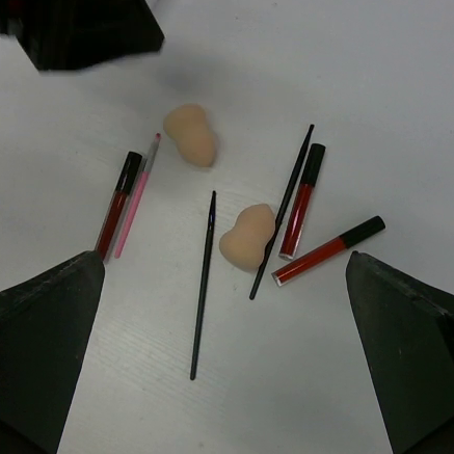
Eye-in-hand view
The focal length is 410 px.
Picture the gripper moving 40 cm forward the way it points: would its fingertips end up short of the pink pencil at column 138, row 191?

No

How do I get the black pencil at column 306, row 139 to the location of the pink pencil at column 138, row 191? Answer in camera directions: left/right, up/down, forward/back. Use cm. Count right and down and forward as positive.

-14.9, +4.6, +0.4

